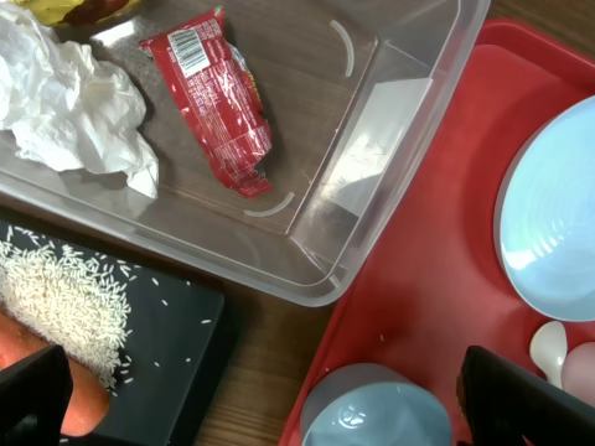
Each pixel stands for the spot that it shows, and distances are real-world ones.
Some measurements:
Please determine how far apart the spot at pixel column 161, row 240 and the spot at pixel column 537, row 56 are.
29.9 cm.
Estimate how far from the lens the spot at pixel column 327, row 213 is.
26.1 cm.
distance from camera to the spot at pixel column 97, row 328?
28.2 cm.
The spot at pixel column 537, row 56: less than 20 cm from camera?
No.
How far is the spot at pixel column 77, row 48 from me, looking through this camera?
21.2 cm.
